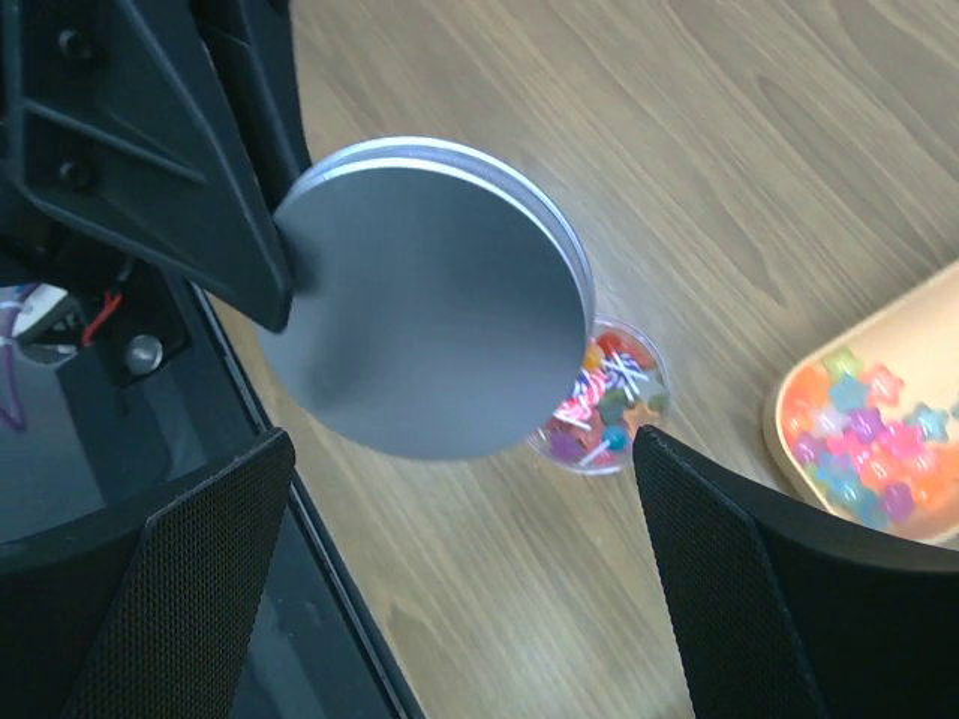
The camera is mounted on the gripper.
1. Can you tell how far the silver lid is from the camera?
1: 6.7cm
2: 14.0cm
2
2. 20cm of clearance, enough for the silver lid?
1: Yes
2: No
1
